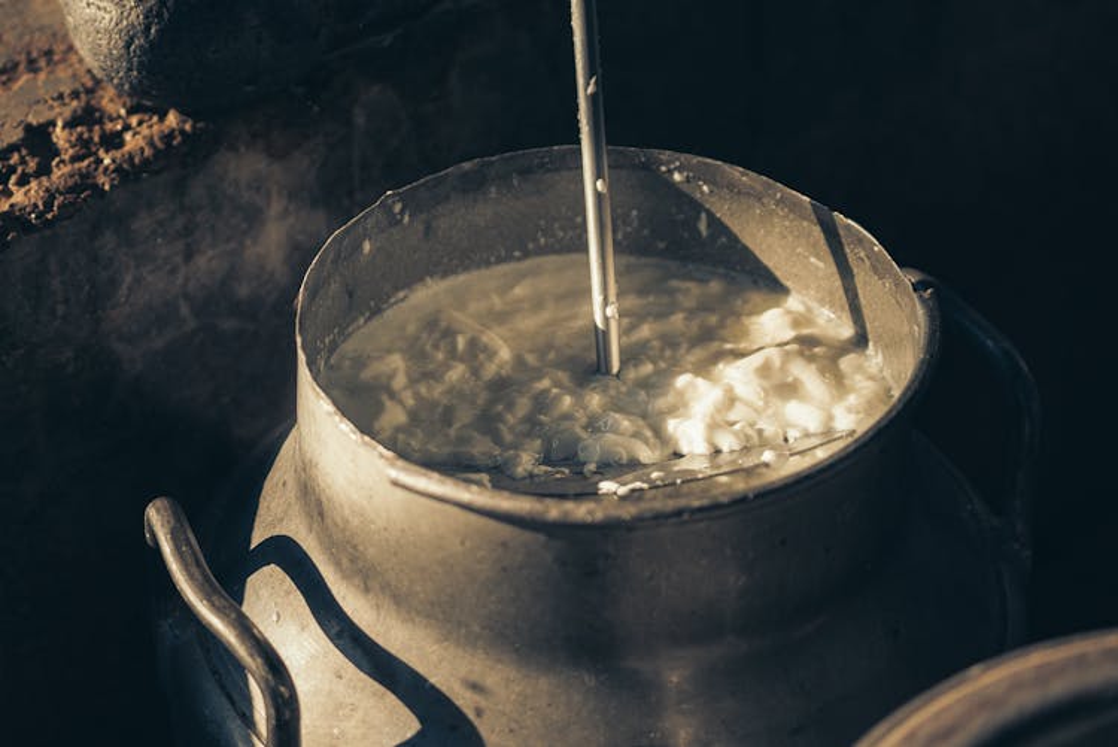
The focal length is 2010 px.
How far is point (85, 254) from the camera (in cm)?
73.7
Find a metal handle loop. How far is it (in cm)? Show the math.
Position in the image: (1020, 400)
Edge pixels: (927, 275), (1029, 564)
Apparent size = sqrt((1029 - 927)^2 + (564 - 275)^2) = 306 px
Real size ≈ 10.5 cm
Depth = focal length * real size / apparent size = 2010 * 10.5 / 306 = 69.0 cm
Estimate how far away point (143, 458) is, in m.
0.784
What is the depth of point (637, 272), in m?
0.786
